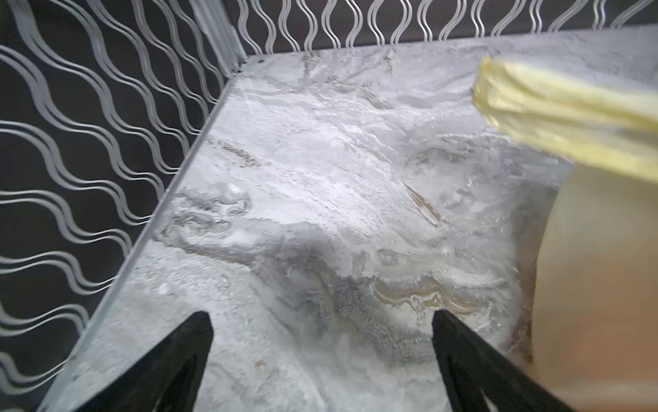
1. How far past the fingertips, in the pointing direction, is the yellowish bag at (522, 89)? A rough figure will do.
Around 5cm
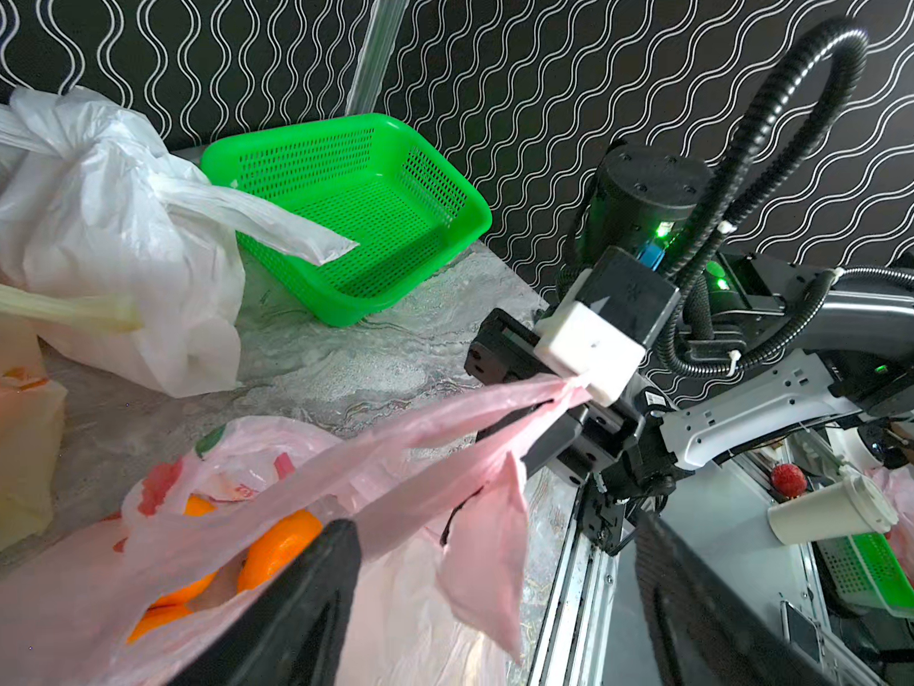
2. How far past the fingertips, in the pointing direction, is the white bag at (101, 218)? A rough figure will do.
Around 21cm
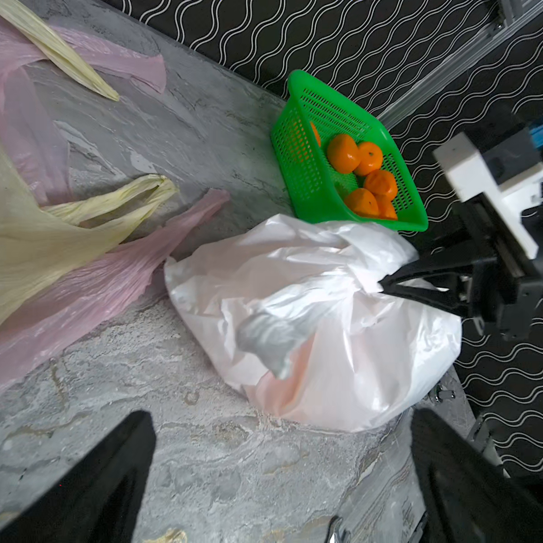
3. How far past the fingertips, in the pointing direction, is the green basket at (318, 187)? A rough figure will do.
Around 38cm
